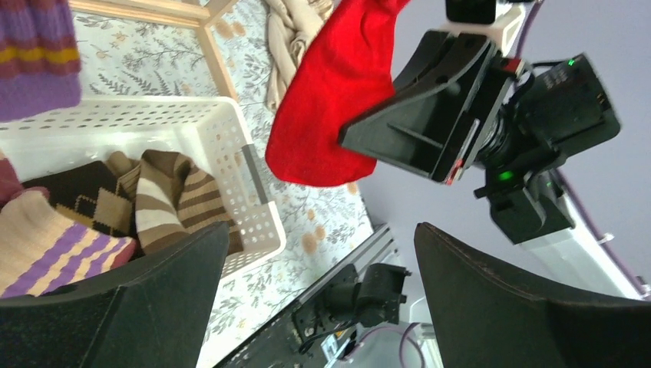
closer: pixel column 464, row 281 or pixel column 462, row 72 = pixel column 464, row 281
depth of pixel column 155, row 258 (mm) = 99
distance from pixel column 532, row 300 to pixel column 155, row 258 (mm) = 99
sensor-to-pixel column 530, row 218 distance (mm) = 303
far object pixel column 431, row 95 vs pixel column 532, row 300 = pixel column 431, row 95
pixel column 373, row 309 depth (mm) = 484
